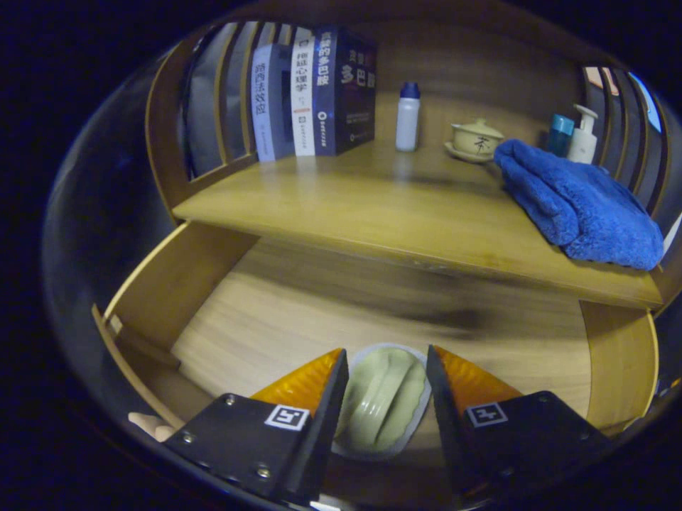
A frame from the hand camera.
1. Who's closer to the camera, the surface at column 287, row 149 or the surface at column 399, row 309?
The surface at column 399, row 309
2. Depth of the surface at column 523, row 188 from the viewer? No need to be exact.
Around 0.14 m
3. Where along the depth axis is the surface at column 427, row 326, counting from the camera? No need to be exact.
Around 0.20 m
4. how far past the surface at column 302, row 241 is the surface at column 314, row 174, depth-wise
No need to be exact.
Around 0.09 m
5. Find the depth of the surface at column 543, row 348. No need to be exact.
Around 0.15 m
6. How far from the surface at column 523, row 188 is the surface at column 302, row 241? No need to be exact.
Around 0.19 m
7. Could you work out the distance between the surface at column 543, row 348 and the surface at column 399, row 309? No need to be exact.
Around 0.17 m
